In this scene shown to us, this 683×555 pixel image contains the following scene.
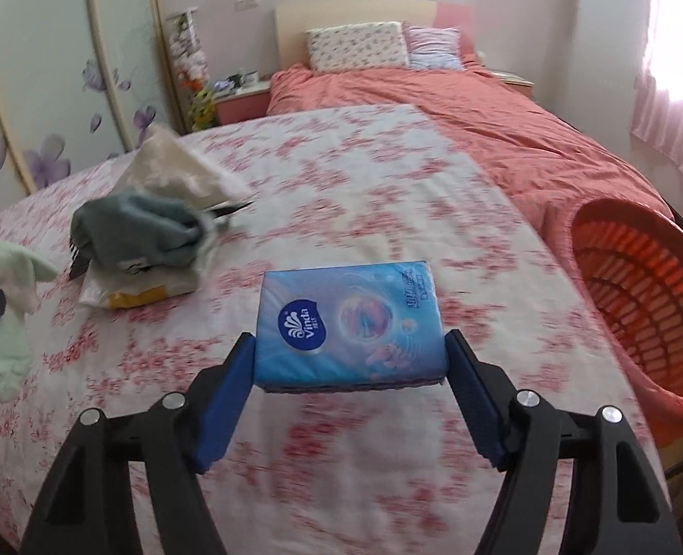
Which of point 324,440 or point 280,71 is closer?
point 324,440

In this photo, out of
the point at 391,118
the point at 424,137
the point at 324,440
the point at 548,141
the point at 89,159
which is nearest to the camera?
the point at 324,440

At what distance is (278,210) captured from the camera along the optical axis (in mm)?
261

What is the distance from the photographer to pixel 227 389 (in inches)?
3.40

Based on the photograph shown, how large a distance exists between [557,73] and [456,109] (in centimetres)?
219.3

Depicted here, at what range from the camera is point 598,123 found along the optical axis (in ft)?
5.983

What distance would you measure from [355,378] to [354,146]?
297 mm

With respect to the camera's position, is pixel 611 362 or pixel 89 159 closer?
pixel 611 362

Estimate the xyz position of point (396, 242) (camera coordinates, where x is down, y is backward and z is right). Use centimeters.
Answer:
(-2.5, -22.2, 3.9)

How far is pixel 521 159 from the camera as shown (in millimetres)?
810

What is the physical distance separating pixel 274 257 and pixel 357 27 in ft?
7.235

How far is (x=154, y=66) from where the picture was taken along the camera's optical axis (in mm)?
1563

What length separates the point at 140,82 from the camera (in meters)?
1.439

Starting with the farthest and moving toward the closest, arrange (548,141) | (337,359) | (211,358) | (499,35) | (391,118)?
(499,35), (548,141), (391,118), (211,358), (337,359)

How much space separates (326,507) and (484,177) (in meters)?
0.299

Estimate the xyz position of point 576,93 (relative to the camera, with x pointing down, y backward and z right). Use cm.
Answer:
(-169.4, -194.6, 218.9)

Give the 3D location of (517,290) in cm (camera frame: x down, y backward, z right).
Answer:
(1.0, -18.3, 11.5)

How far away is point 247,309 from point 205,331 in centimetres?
3.0

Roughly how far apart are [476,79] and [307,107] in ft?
3.850

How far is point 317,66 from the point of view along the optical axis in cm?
173.7

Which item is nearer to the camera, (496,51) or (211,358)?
(211,358)

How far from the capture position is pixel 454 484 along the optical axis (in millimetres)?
113

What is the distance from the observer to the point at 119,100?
1236 mm
